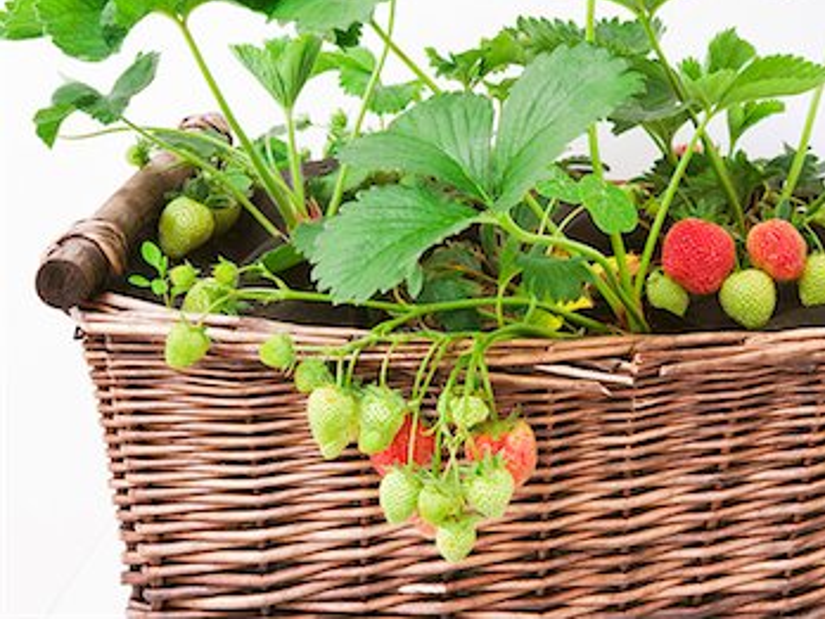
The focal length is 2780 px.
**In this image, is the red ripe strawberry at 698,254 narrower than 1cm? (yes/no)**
No

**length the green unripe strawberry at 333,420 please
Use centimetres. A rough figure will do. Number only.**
3

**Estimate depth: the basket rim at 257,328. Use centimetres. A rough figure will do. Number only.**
112

